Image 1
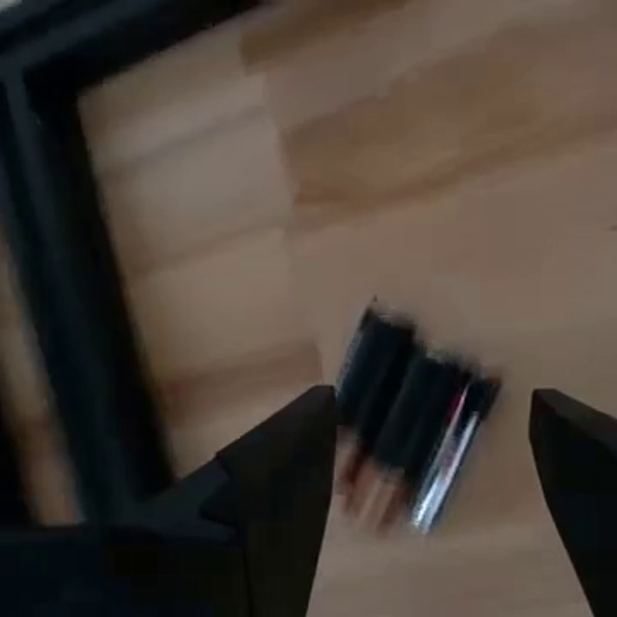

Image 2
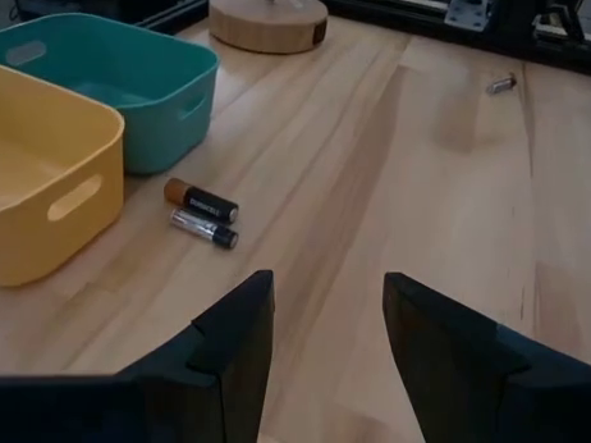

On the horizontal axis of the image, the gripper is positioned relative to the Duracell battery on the right.
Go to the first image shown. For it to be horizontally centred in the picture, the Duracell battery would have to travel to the left.
